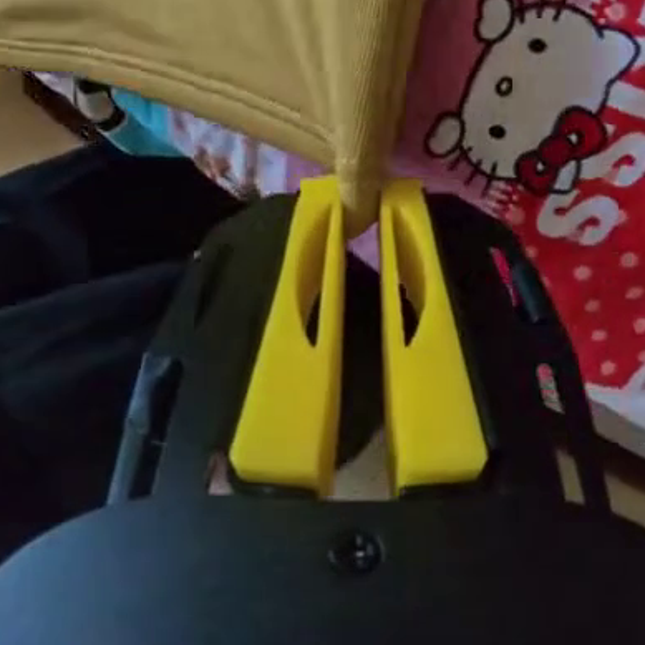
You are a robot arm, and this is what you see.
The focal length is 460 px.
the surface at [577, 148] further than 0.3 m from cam No.
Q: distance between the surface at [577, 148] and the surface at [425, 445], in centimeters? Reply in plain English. The direct distance between the surface at [577, 148] and the surface at [425, 445] works out to 15.1 cm.
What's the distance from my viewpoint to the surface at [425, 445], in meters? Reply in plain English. From where the picture was taken, the surface at [425, 445] is about 0.069 m away.
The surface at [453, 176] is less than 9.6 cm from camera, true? No.
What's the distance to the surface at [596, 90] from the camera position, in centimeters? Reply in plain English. The surface at [596, 90] sits 14.2 cm from the camera.
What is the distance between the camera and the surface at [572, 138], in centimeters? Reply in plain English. Along the camera's viewing axis, the surface at [572, 138] is 15.7 cm out.
